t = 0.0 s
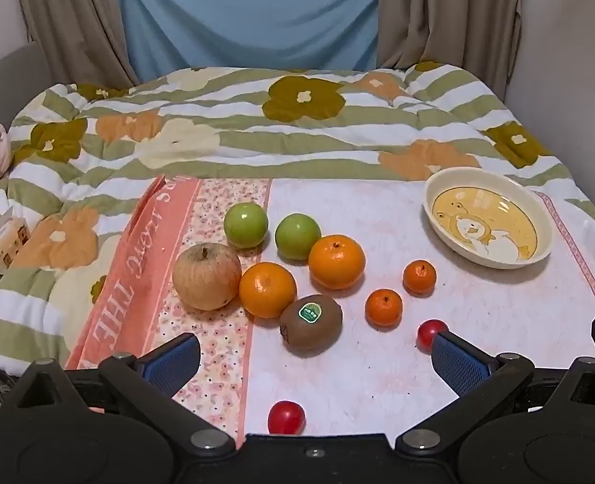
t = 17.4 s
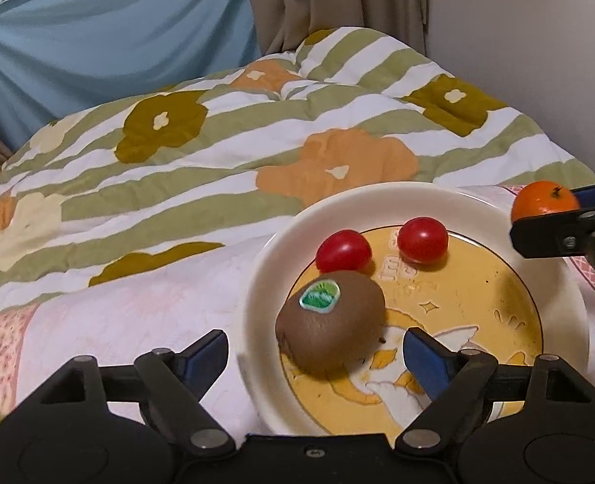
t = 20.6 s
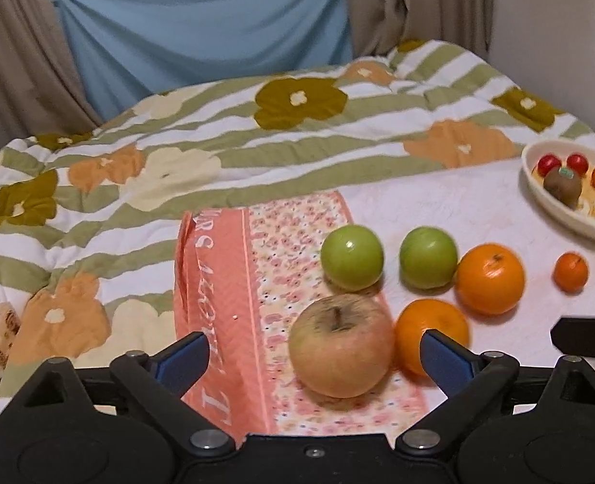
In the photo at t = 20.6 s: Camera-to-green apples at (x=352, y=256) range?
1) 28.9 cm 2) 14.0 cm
1
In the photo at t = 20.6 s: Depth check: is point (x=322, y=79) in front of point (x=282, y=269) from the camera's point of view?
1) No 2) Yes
1
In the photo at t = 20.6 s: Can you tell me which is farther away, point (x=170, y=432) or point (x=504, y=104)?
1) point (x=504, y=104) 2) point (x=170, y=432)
1
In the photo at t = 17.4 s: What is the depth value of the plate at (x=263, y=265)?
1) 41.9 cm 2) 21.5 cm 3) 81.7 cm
2
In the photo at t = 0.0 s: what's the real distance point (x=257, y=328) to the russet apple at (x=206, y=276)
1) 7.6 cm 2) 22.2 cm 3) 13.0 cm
1
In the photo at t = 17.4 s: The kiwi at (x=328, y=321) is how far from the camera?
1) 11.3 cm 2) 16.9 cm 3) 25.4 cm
2
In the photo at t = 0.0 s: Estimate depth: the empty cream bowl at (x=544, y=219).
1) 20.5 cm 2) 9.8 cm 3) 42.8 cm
3
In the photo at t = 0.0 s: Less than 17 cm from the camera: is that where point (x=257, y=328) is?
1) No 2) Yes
1
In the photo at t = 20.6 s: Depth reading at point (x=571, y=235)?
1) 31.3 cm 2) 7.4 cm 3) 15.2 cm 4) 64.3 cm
1
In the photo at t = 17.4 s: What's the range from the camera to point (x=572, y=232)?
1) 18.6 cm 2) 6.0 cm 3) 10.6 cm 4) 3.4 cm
3
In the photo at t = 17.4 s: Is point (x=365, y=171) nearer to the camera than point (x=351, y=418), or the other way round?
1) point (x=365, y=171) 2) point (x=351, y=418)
2
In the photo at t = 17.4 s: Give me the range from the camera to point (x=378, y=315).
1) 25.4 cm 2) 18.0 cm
2
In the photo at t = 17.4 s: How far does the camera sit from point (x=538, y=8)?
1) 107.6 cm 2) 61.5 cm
2
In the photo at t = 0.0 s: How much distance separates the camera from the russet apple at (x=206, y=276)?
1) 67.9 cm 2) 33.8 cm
2
